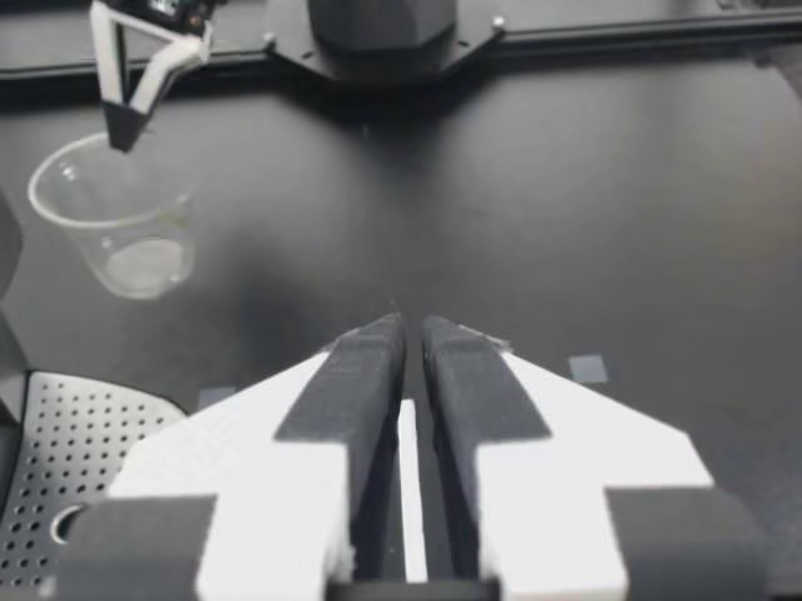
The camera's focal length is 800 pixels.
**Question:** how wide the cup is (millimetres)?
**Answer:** The true width of the cup is 102 mm.

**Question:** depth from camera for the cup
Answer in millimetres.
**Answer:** The cup is at a depth of 503 mm.

